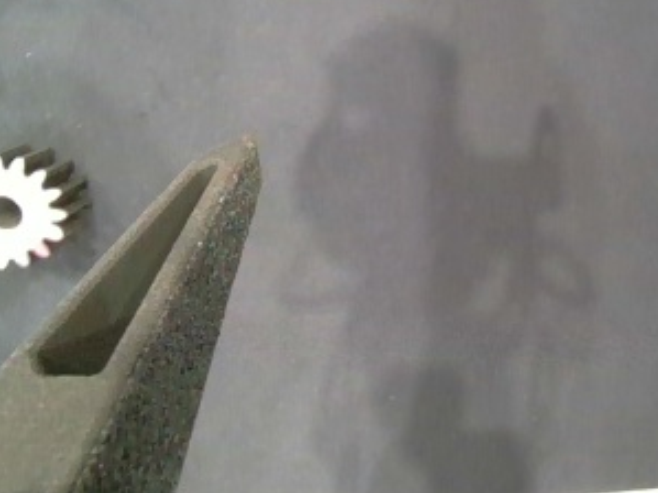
### I need the actual distance from the spot at pixel (49, 260) to the spot at pixel (577, 218), not the on-screen one. [cm] A rough figure will do. Answer in JSON.
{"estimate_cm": 26}

### Estimate depth: the spot at pixel (194, 137). [cm] A rough figure will do. Answer in JSON.
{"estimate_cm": 35}

### From the viewpoint of this shot, is the spot at pixel (643, 406) under 80 cm away? Answer in JSON.
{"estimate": true}

